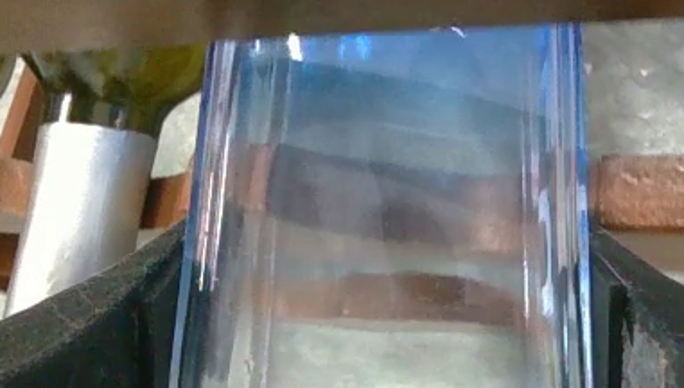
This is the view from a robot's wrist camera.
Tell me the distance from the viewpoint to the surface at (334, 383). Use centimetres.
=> Approximately 11.1 centimetres
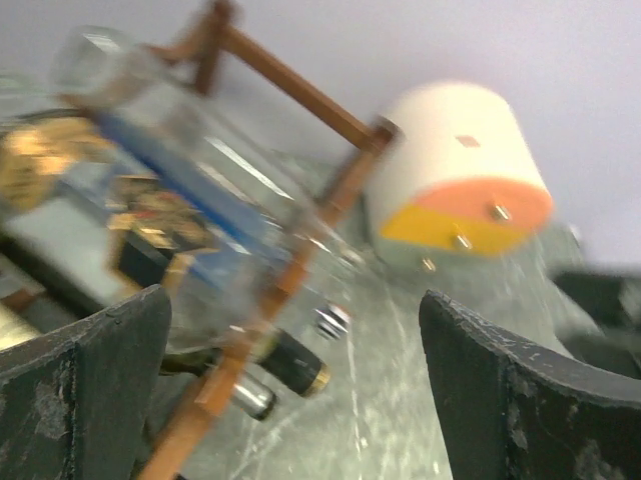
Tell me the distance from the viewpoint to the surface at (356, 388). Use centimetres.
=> Approximately 58.3 centimetres
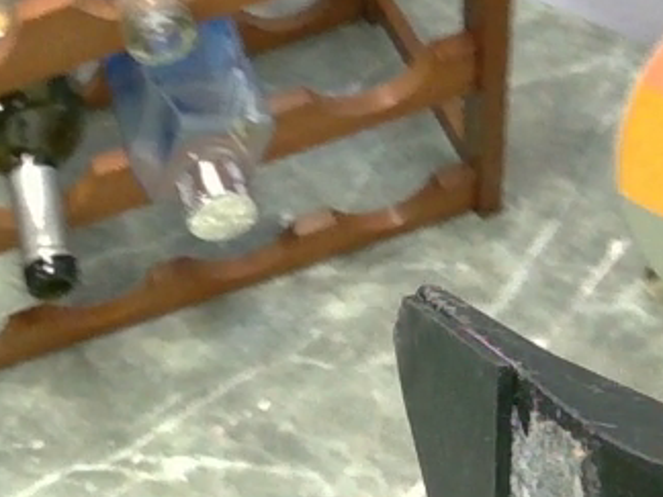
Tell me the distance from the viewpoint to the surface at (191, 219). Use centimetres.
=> Approximately 40.5 centimetres
